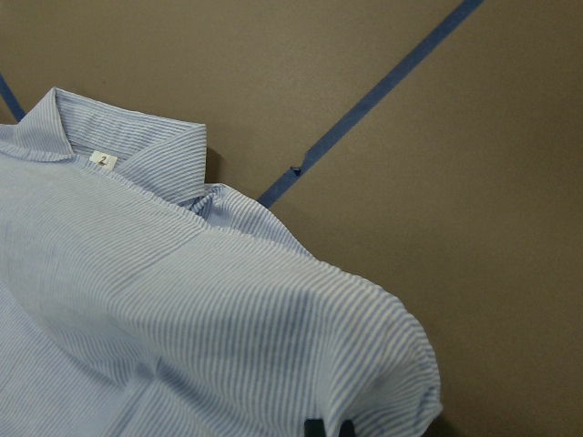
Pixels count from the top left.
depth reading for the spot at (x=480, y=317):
0.20 meters
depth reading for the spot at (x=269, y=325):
0.17 meters
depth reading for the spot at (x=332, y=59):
0.28 meters
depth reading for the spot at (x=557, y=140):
0.22 meters
